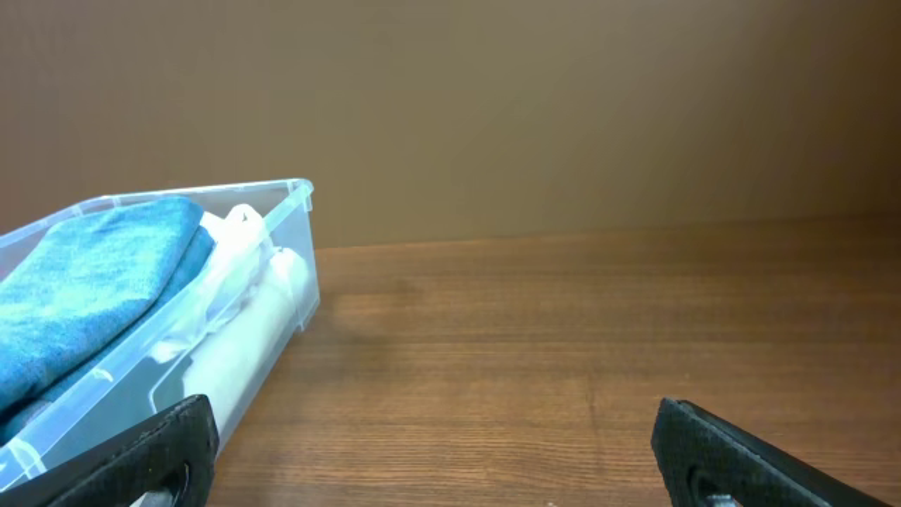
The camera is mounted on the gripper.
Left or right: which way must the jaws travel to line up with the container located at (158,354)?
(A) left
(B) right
(A)
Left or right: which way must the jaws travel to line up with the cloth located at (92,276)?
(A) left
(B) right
(A)
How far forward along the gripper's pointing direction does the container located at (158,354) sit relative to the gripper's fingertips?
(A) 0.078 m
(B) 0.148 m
(B)
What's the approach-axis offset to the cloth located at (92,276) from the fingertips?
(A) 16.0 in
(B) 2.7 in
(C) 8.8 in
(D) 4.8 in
(C)
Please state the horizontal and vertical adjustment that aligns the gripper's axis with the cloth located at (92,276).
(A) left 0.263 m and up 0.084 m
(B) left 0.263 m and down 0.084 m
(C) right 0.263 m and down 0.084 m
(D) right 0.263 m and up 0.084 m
(B)
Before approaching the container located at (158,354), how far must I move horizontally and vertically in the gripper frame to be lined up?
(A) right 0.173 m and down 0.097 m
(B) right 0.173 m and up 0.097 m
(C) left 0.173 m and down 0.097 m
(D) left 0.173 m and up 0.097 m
(C)
